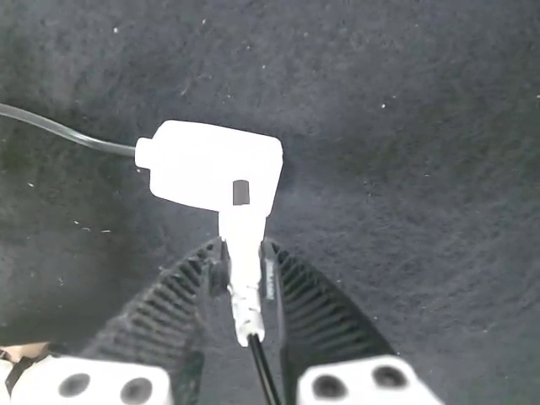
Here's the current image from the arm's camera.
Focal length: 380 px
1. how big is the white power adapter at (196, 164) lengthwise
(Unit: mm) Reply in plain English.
The longest visible dimension of the white power adapter at (196, 164) is 55 mm.
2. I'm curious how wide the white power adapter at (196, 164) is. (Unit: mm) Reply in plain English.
To grasp the white power adapter at (196, 164), the gripper must open about 32 mm.
